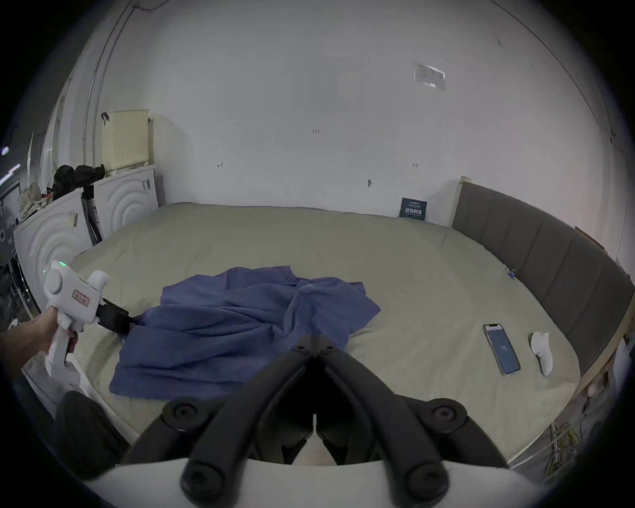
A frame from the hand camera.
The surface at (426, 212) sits 43 in from the camera.
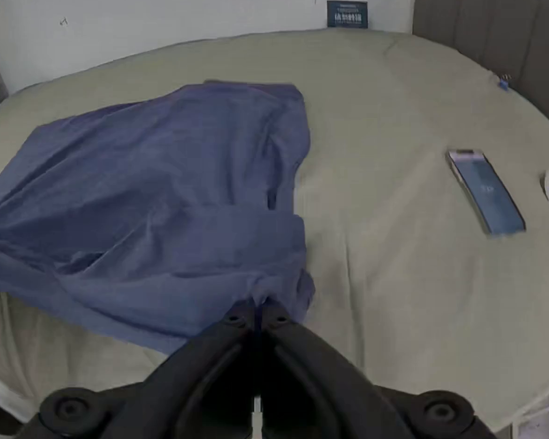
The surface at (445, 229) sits 10 in from the camera.
